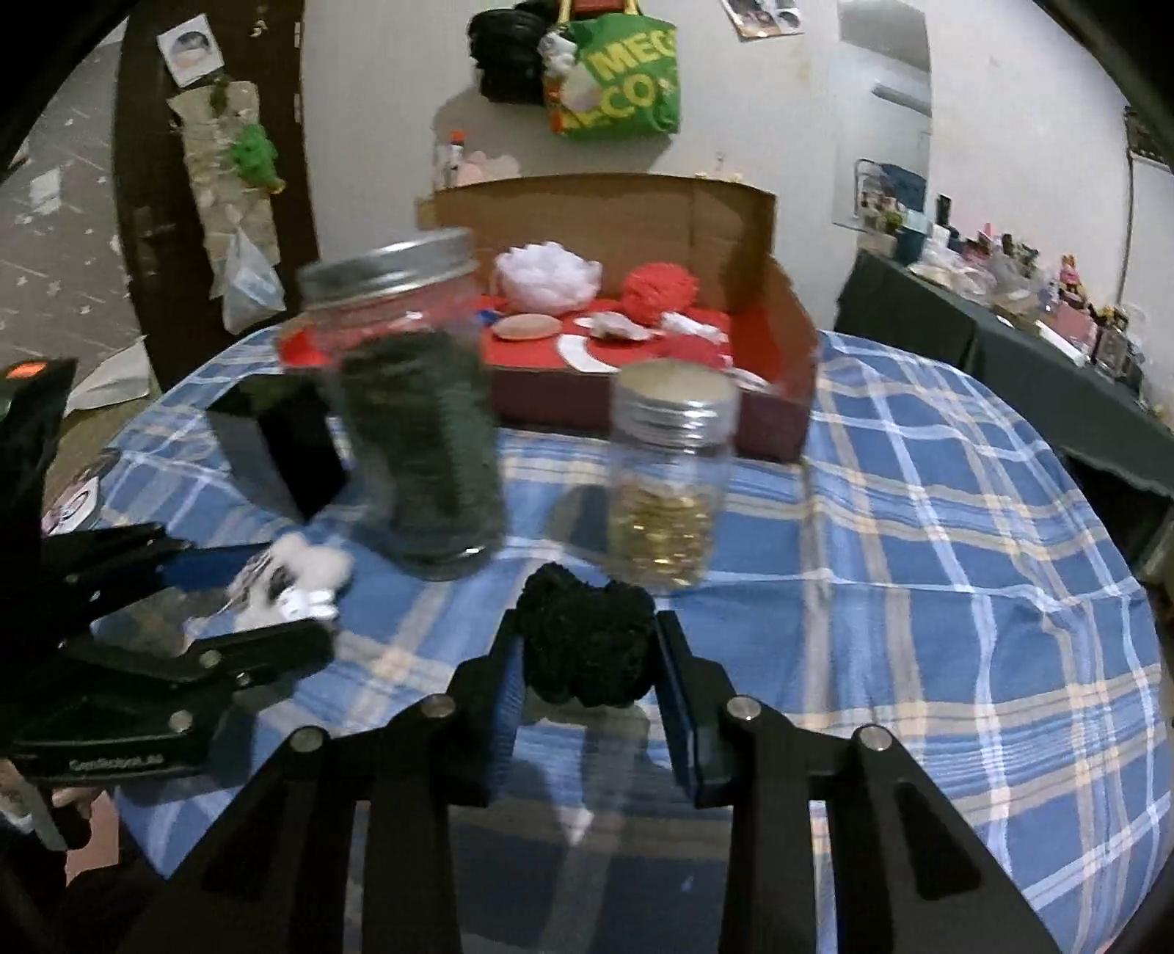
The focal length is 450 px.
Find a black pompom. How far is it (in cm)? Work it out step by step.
Location: (588, 637)
Edge pixels: (520, 632), (654, 637)
Span in pixels = √((654 - 520)² + (637 - 632)²) = 134 px
Physical span ≈ 3.3 cm
Depth = focal length × physical span / span in pixels = 450 × 3.3 / 134 = 11.1 cm
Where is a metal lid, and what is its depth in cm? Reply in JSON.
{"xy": [422, 260], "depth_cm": 10.2}
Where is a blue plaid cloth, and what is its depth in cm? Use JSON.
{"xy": [927, 581], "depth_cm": 16.2}
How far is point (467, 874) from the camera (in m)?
0.093
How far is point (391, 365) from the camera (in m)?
0.117
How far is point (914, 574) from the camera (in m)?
0.167
